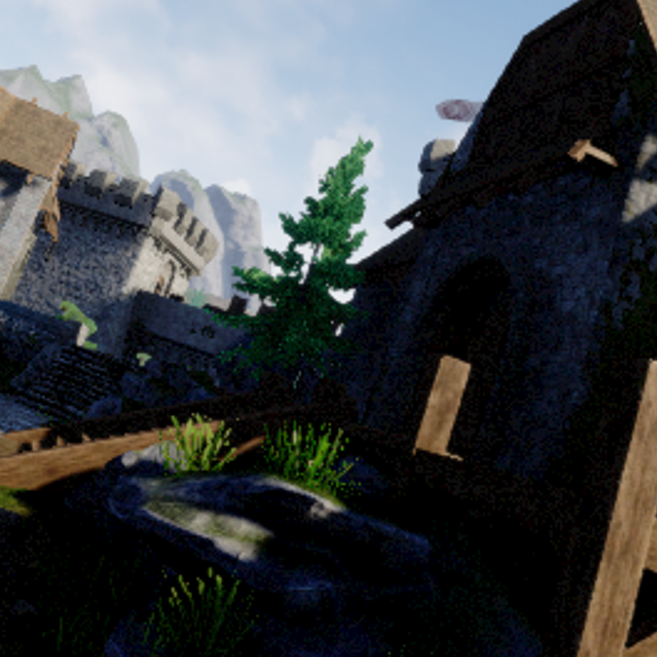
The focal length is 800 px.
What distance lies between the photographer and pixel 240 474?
8335 mm

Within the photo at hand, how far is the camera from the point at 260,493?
789 centimetres

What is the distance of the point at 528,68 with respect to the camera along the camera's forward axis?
1612 centimetres

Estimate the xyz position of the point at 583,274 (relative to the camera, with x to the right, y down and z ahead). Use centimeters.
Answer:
(353, -87, 1192)

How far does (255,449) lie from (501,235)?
20.5 feet

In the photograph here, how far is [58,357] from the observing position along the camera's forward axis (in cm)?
2267

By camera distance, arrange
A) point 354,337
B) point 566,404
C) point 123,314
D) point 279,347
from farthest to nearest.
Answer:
1. point 123,314
2. point 354,337
3. point 279,347
4. point 566,404

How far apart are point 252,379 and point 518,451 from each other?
13844 millimetres

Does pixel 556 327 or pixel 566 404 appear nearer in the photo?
pixel 566 404

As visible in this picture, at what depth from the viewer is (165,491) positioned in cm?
832

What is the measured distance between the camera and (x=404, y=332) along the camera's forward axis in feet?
54.8

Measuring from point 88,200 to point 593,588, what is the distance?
51.7 metres

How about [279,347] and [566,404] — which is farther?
[279,347]

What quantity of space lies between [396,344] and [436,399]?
7.96 meters

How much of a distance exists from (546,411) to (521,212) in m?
4.11

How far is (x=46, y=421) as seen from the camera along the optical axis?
57.9 ft

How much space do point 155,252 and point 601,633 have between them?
50596mm

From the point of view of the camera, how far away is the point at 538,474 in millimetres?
11307

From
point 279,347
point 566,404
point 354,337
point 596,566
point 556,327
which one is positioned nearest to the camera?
point 596,566

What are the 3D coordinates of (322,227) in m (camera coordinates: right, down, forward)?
(-0.31, -3.26, 24.69)

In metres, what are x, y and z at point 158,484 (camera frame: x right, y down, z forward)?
(-1.84, 1.58, 8.53)

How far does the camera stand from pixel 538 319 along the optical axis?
1263 centimetres
